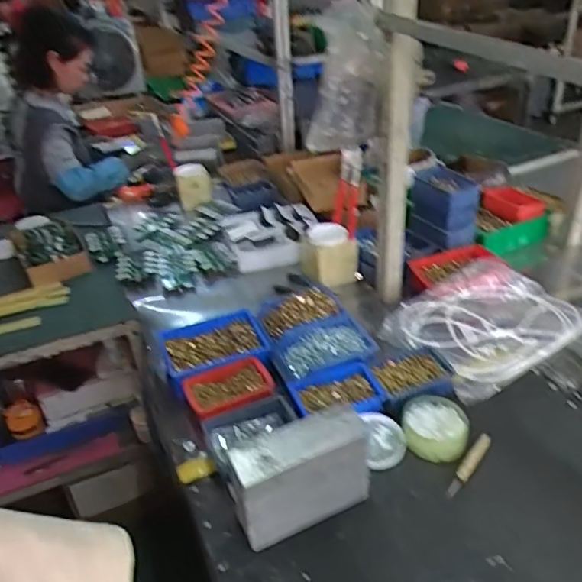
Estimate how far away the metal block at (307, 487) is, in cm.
76.4
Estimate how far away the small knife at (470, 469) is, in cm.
83.8
